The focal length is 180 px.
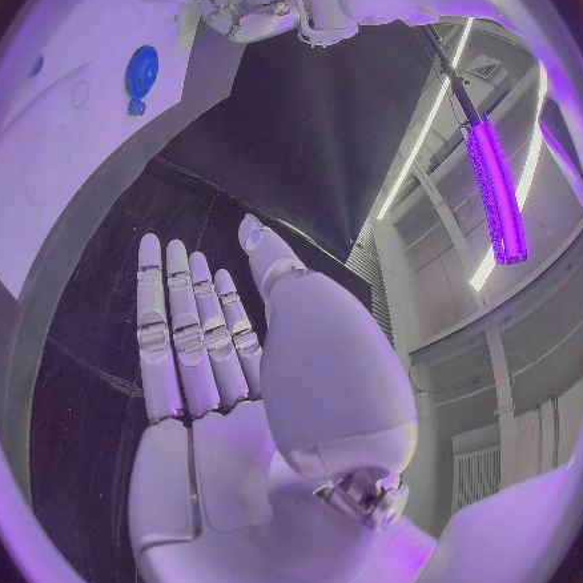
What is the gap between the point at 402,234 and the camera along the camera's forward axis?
2683mm

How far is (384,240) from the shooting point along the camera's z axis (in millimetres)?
2076

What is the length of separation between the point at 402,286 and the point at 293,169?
169.9 centimetres

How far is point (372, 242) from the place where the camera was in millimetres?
1812

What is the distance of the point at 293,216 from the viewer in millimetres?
1085

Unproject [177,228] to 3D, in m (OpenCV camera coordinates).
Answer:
(-0.511, -0.229, 0.693)

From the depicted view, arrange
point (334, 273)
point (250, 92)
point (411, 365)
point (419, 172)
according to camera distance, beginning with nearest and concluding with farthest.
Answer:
point (250, 92)
point (334, 273)
point (411, 365)
point (419, 172)

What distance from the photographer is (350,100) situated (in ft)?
2.653

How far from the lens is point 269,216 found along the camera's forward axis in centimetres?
101.4

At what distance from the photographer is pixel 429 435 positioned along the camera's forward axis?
1263 millimetres

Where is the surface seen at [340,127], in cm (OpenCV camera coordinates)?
(29.9, -79.3, 89.2)

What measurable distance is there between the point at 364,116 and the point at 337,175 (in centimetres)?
36.7

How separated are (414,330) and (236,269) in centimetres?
193.2

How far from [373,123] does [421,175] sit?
1.898 m

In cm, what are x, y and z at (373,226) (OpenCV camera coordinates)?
(100.3, -63.0, 202.1)

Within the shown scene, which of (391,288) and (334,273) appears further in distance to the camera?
(391,288)

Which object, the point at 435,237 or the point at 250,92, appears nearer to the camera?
the point at 250,92

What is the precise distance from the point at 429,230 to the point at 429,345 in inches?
63.01

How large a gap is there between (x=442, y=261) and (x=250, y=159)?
2.754 metres

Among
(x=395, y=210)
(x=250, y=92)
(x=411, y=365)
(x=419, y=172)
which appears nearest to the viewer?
(x=250, y=92)

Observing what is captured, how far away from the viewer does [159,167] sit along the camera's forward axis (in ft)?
2.319

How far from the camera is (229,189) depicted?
89.9cm

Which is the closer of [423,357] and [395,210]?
[423,357]
